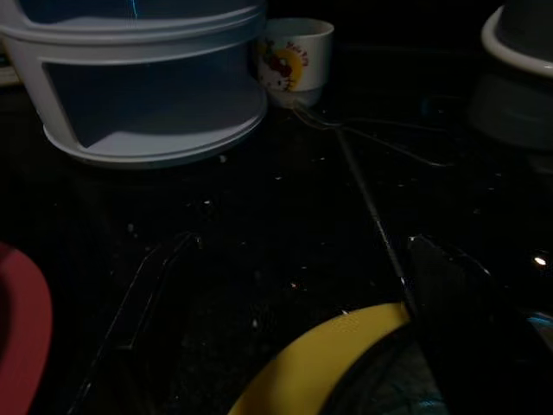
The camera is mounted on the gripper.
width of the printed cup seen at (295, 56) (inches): 3.1
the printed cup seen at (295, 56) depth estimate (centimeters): 35.8
